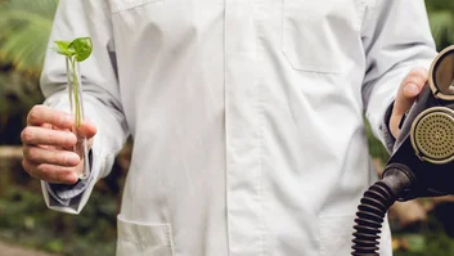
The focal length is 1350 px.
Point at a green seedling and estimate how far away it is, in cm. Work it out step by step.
Position in the image: (75, 89)
Edge pixels: (73, 40), (82, 178)
Size in the image = sqrt((82 - 73)^2 + (178 - 40)^2) = 138 px
Actual size: about 17.2 cm
Distance from the camera = focal length * actual size / size in the image = 1350 * 17.2 / 138 = 168.3 cm
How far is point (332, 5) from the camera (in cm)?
189.1
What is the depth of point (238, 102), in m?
1.855
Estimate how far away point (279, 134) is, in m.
1.869
